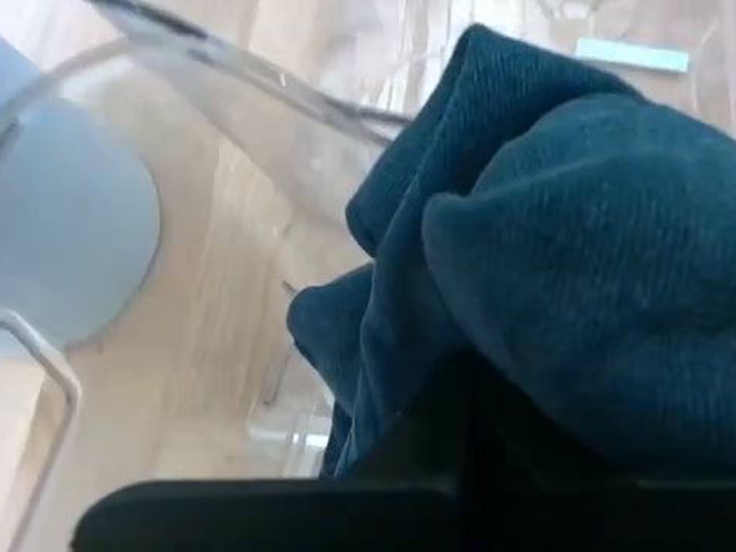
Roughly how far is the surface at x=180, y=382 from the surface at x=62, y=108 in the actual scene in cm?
Somewhere around 9.4 centimeters.
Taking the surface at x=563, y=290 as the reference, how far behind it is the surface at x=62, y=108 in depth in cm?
Depth difference is 9.2 centimeters.
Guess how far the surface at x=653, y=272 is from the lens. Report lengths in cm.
It's roughly 6.5 centimeters from the lens.
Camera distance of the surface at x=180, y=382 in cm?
Around 16.9 centimeters.
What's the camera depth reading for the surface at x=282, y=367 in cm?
It's roughly 16.4 centimeters from the lens.
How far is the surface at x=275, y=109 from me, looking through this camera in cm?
It's about 19.2 centimeters away.
